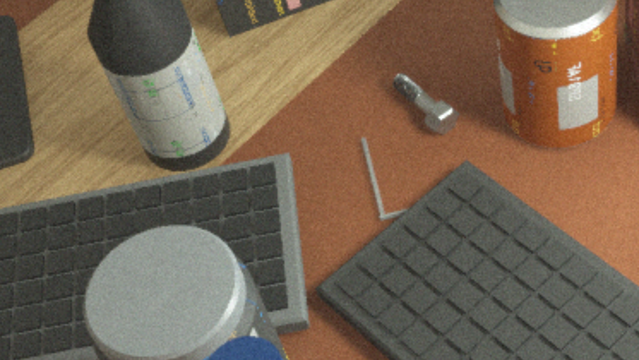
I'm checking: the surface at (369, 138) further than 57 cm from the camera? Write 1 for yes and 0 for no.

1

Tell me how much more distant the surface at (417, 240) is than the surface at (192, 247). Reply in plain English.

My estimate is 13.4 cm.

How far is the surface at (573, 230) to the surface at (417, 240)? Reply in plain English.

Roughly 9.7 cm in a straight line.

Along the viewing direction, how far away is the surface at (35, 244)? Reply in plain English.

Its depth is about 77.3 cm.

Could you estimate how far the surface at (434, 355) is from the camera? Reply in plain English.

Somewhere near 67.0 cm.

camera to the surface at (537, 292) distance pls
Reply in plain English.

Roughly 68.5 cm from the viewpoint.

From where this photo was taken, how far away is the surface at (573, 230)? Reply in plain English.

Close to 72.2 cm.

